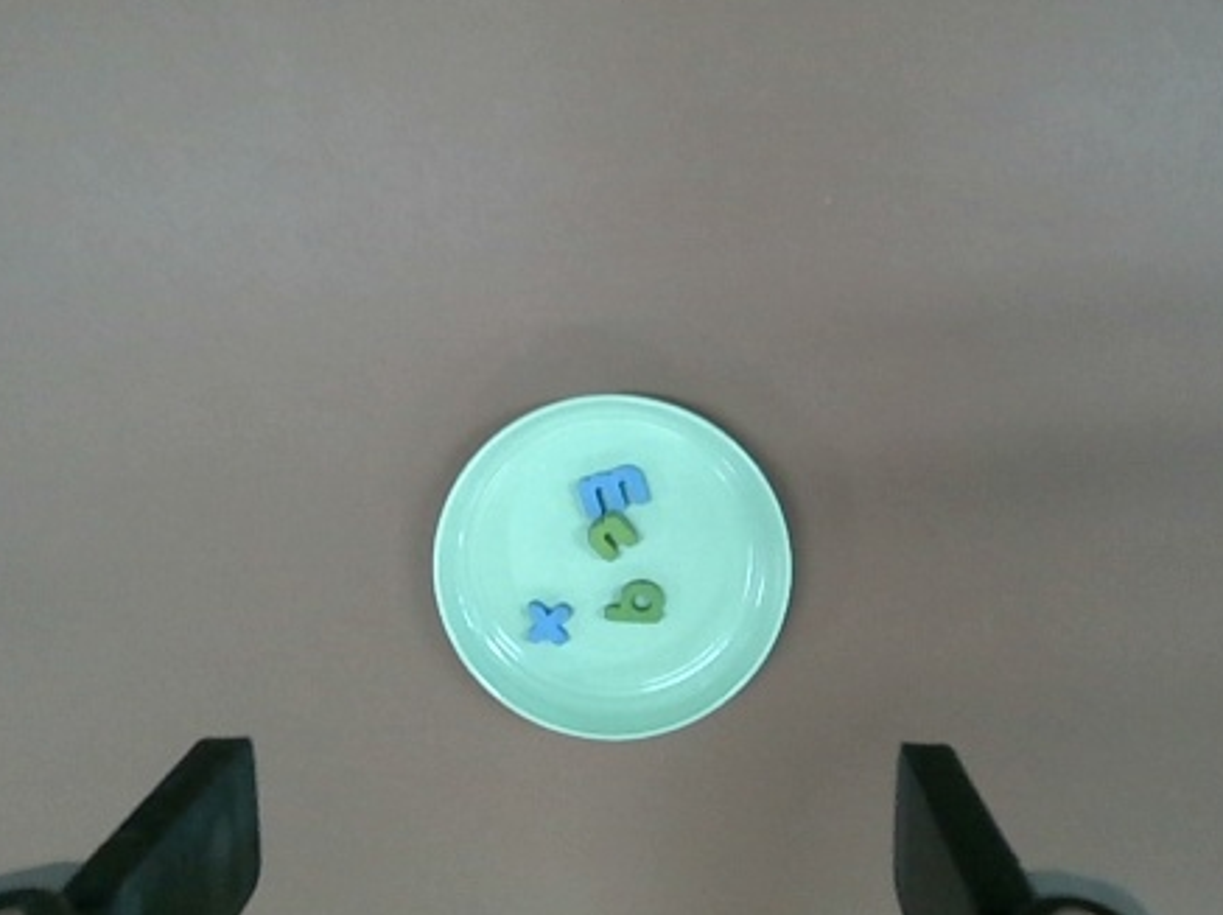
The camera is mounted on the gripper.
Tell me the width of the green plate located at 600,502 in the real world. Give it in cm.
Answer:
Something like 19.8cm.
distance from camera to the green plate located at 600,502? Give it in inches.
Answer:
Maybe 24.4in.
